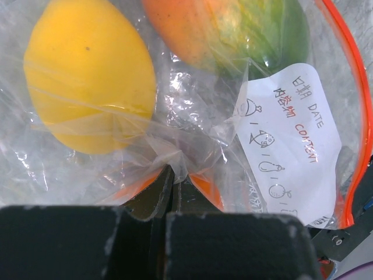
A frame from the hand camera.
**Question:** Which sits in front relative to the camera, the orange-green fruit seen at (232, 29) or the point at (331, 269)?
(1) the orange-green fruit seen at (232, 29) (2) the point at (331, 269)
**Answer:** 1

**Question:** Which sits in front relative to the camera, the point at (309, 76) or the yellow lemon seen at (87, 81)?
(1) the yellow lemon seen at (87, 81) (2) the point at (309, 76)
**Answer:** 2

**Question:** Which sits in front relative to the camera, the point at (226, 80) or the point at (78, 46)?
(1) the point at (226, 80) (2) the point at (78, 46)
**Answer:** 2

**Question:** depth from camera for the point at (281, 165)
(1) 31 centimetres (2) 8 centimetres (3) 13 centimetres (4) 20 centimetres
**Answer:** 3

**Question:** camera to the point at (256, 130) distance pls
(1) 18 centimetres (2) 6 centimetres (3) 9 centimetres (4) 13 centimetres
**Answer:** 4

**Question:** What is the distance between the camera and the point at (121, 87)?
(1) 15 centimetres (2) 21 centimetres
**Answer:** 1

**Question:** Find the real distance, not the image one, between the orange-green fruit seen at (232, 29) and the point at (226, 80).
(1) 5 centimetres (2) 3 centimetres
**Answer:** 2

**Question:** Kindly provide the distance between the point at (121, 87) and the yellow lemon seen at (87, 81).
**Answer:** 2 centimetres

